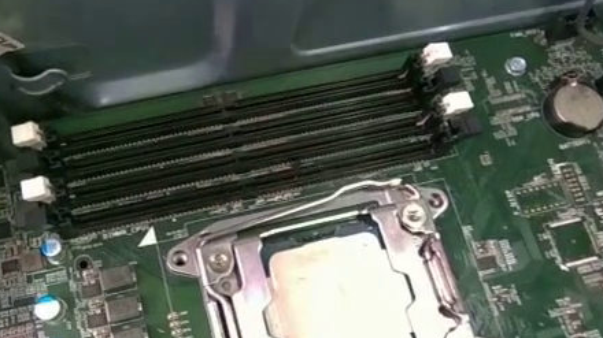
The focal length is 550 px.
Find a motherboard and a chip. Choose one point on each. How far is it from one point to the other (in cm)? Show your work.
Motherboard: pixel (82, 322), depth ≈ 17.9 cm
Chip: pixel (122, 308), depth ≈ 17.4 cm
Gap across the image ≈ 1.5 cm
Depth gap = 17.9 − 17.4 = 0.5 cm
Straight-line distance = √(gap across the image² + depth gap²) = √(1.5² + 0.5²) = 1.6 cm
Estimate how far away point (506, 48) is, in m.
0.217
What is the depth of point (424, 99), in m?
0.200
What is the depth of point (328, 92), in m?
0.202
